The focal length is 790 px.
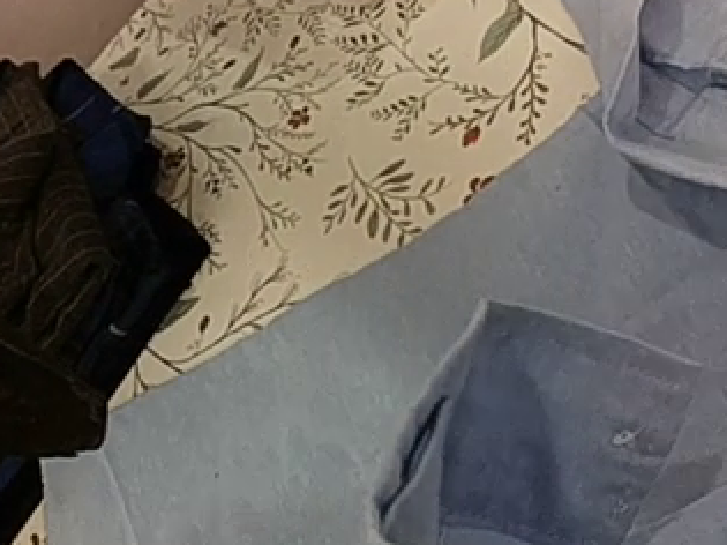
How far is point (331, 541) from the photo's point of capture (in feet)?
0.910

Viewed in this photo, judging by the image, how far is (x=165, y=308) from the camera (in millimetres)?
384

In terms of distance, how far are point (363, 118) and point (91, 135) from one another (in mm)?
175

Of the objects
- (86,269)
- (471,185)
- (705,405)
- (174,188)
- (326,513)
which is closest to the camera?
(705,405)

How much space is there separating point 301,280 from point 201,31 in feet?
0.799

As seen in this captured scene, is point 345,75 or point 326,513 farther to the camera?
point 345,75

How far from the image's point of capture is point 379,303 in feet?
1.029

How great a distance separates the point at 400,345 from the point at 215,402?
0.297 feet

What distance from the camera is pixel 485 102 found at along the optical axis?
33.8cm

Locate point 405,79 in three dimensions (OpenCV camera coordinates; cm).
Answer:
(2.0, -9.3, 37.3)

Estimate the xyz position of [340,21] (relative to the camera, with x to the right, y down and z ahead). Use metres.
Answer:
(-0.013, -0.139, 0.424)

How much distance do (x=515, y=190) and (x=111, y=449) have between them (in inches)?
8.67

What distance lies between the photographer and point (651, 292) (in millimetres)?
253

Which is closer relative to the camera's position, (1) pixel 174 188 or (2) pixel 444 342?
(2) pixel 444 342

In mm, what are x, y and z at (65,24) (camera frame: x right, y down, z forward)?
(-253, -209, 613)

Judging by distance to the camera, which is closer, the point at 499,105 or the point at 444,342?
the point at 444,342

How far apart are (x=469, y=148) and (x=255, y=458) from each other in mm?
157

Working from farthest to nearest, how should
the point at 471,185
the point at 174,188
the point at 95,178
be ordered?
the point at 174,188 → the point at 95,178 → the point at 471,185

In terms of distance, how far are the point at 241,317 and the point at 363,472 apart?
0.108 meters

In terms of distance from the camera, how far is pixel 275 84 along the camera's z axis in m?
0.430

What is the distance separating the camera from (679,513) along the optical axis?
0.707 ft

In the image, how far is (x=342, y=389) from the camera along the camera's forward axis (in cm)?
30.3

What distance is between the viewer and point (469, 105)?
0.343m
